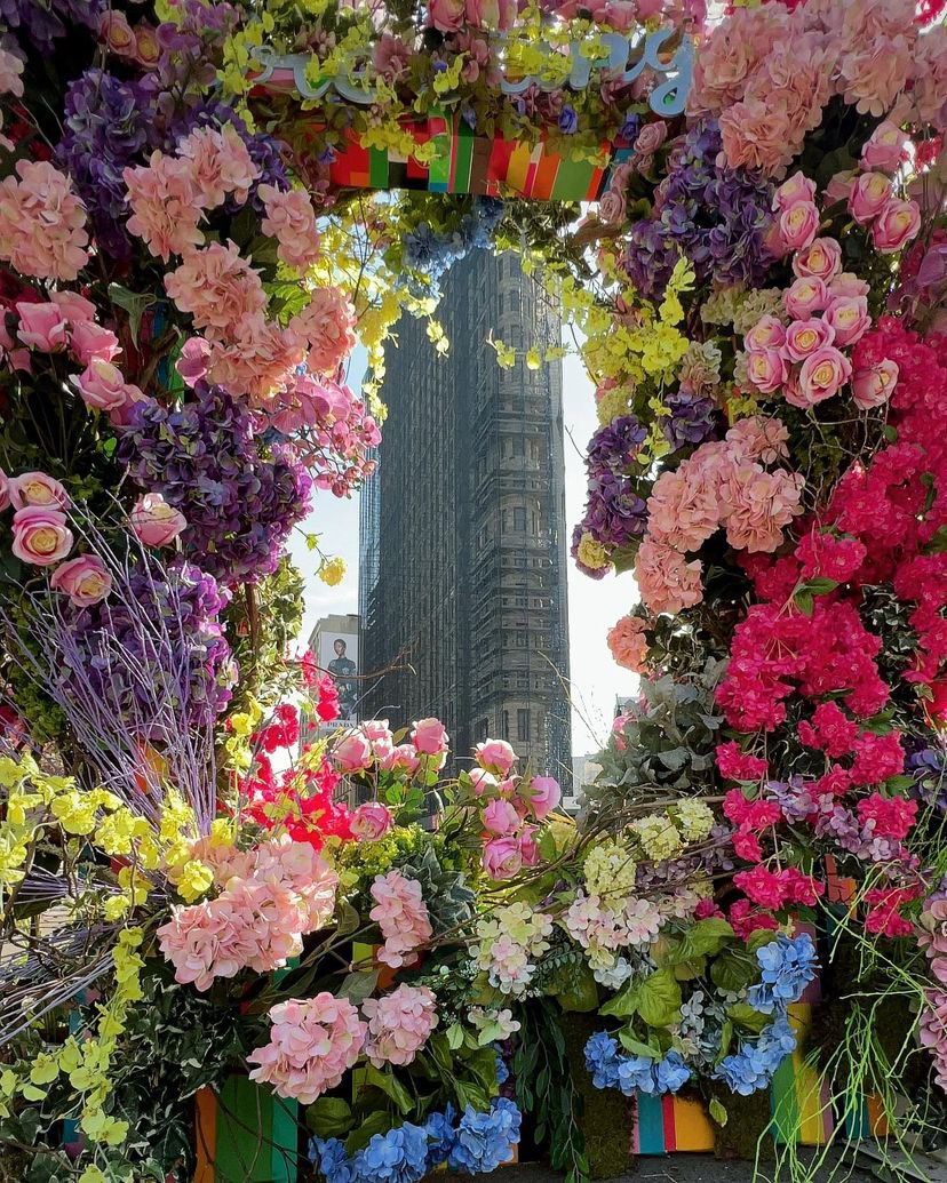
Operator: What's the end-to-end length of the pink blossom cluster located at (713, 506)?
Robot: ~36 cm
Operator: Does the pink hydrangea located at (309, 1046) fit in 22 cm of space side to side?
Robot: Yes
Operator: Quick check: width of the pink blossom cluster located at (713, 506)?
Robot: ~21 cm
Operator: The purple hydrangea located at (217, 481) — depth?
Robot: ~188 cm
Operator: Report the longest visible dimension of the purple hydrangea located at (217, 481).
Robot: ~32 cm
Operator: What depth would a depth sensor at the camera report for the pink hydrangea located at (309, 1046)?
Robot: ~164 cm
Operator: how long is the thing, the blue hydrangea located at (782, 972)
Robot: ~14 cm
